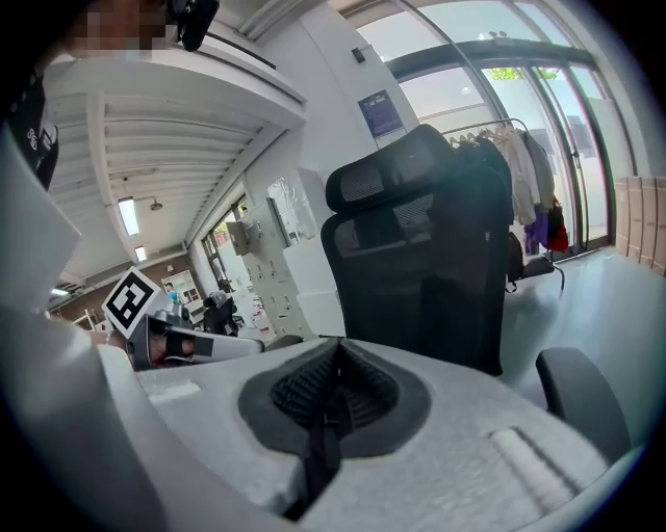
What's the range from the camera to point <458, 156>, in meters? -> 0.248 meters.
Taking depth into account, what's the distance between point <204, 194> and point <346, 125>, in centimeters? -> 291.7 centimeters.
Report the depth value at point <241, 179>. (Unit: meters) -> 2.111 meters.
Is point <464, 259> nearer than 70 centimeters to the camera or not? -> Yes.
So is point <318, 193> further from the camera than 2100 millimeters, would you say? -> No.
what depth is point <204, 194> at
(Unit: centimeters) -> 243.4 centimeters.
